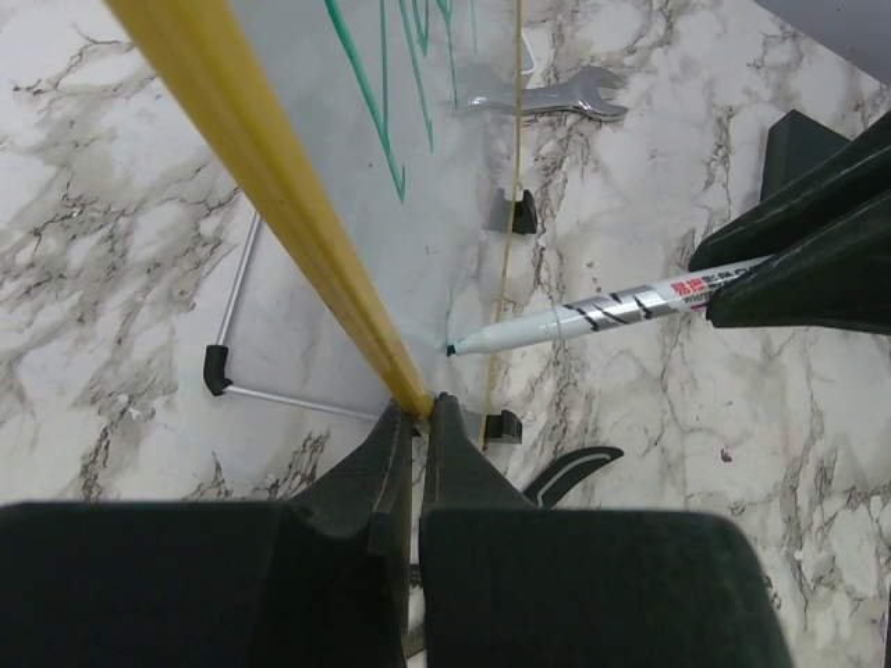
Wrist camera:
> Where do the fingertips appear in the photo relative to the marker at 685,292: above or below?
below
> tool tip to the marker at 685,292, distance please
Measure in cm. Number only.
7.7
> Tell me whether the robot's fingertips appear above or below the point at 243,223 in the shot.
below
